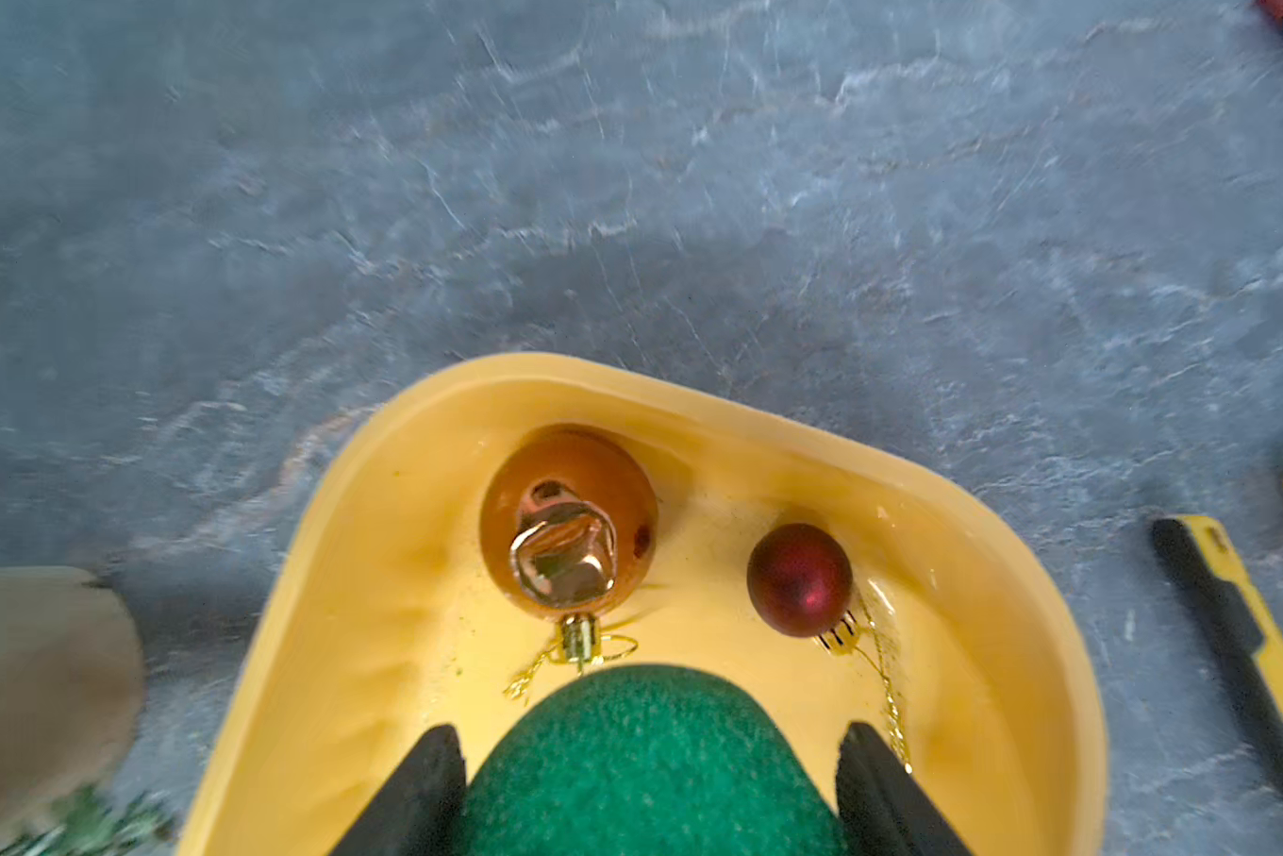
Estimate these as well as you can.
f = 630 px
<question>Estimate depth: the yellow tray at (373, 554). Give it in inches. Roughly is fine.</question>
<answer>6in.</answer>
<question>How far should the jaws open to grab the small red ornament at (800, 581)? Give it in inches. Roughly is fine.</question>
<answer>1in.</answer>
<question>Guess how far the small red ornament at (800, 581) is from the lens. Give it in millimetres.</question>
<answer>161mm.</answer>
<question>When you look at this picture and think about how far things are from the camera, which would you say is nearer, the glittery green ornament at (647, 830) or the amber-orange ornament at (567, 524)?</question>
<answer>The glittery green ornament.</answer>
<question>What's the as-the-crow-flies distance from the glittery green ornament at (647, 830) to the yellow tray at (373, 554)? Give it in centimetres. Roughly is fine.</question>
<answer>11cm.</answer>
